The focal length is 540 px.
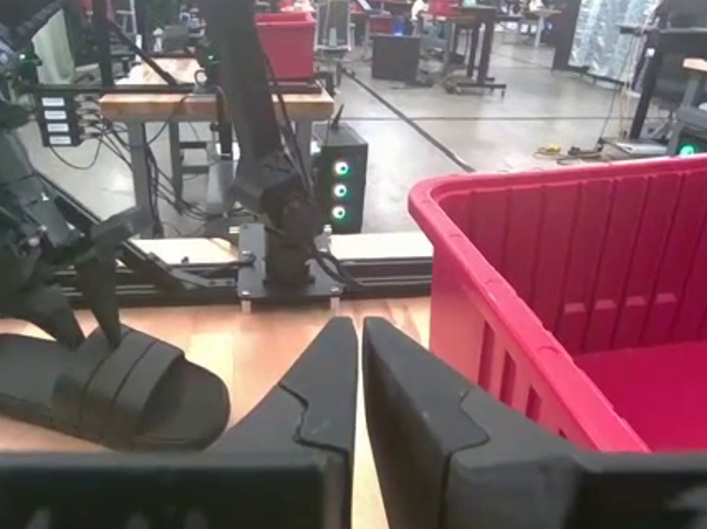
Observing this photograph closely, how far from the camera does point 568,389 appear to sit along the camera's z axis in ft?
0.785

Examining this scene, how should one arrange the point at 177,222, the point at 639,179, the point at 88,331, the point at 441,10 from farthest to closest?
the point at 441,10
the point at 177,222
the point at 88,331
the point at 639,179

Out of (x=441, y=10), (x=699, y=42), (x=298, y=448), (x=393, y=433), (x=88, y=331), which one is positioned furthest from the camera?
(x=441, y=10)

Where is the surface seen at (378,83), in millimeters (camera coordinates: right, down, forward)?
(254, -1912, 5658)

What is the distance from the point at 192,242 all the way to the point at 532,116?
15.715 ft

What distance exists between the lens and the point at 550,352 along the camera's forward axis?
0.263 meters

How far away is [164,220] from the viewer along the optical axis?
211.3cm

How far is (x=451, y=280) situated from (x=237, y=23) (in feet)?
1.005

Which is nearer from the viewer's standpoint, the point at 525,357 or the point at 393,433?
the point at 393,433

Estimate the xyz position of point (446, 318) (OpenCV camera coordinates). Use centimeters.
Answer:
(7.4, 4.3, 43.9)

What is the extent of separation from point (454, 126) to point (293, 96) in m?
3.117

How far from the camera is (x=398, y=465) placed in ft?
0.273

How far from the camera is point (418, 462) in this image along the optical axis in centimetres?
7.4

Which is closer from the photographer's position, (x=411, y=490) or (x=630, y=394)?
(x=411, y=490)

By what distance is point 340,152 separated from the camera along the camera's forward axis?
9.030 ft

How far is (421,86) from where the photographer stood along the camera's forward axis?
5832 millimetres

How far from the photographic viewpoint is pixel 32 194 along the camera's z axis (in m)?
0.414

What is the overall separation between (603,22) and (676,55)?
1.582 m

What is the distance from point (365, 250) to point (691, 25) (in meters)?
4.065

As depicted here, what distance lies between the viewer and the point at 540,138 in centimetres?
449.0

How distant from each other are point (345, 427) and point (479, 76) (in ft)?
19.840

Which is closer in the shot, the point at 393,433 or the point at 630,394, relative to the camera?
the point at 393,433

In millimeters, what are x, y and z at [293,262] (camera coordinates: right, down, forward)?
(-73, -3, 649)
